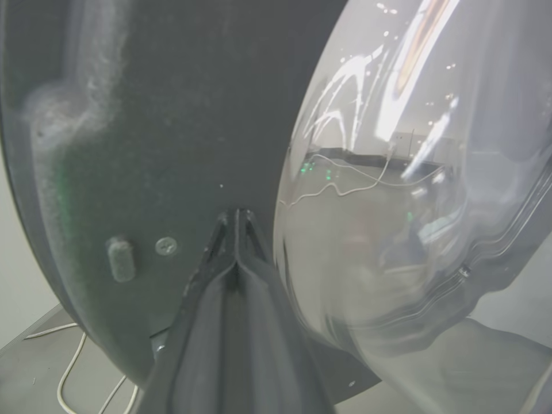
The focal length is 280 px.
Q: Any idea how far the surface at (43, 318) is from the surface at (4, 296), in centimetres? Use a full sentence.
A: The distance separating the surface at (43, 318) and the surface at (4, 296) is roughly 16.7 centimetres.
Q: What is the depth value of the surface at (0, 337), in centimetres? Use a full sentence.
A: The surface at (0, 337) has a depth from the camera of 54.4 centimetres.
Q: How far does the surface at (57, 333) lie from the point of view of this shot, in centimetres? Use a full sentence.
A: The camera sees the surface at (57, 333) at a depth of 65.7 centimetres.
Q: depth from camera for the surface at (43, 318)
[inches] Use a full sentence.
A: The surface at (43, 318) has a depth from the camera of 25.7 inches.
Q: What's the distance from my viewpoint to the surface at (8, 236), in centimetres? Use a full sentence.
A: The surface at (8, 236) has a depth from the camera of 47.6 centimetres.
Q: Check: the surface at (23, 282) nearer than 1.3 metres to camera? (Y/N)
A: Y.
